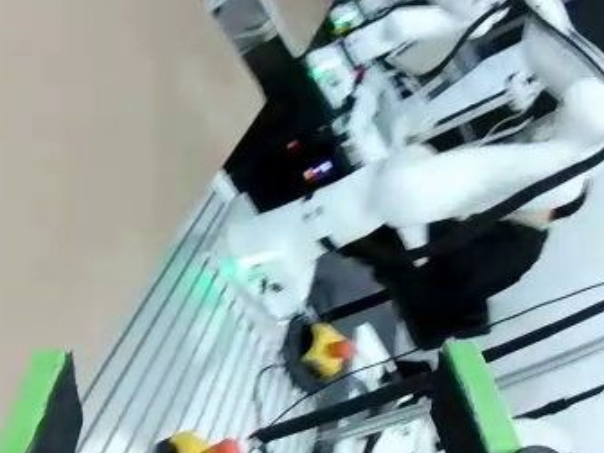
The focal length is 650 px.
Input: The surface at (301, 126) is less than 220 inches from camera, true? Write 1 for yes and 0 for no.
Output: 1
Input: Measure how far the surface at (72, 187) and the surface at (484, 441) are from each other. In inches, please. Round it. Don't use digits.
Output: Twenty-four inches.
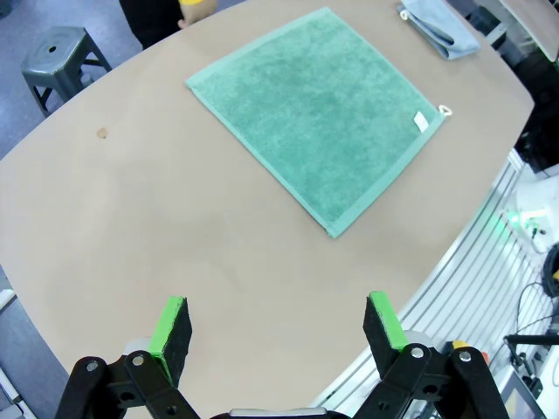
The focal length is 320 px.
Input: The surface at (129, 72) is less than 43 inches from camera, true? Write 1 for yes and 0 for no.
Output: 1
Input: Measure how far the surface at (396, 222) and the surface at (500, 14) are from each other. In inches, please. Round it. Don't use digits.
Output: Ninety-four inches.
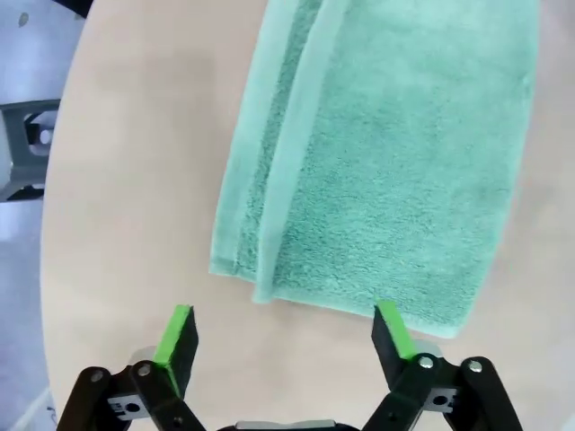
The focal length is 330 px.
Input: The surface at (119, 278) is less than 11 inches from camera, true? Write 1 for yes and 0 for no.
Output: 1
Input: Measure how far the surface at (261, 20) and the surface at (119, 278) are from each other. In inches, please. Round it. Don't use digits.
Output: Eight inches.
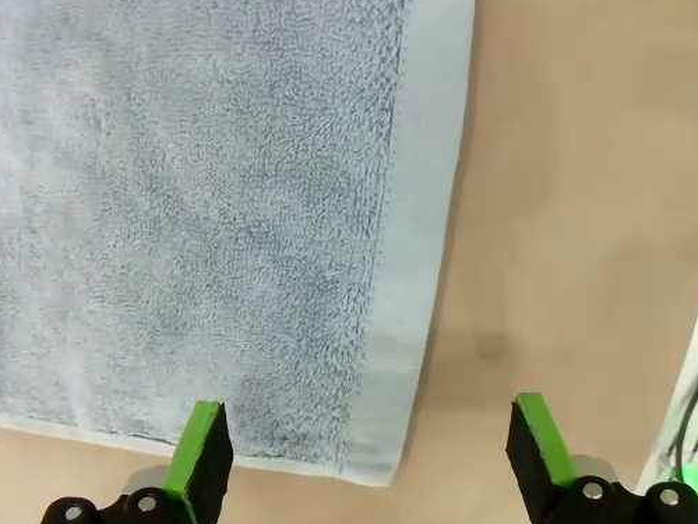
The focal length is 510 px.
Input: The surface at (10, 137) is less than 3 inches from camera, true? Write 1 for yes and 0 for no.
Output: 0
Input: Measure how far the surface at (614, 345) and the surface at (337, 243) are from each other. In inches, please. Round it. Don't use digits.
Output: Four inches.
